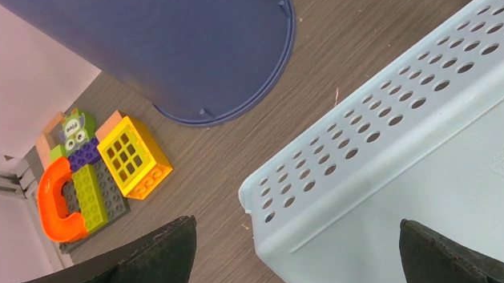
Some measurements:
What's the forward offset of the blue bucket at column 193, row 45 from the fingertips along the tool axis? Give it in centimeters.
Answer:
Roughly 23.8 cm.
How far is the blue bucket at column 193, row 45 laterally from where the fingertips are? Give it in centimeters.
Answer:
It comes to 10.4 cm left.
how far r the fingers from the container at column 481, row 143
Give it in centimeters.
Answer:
Approximately 10.3 cm.
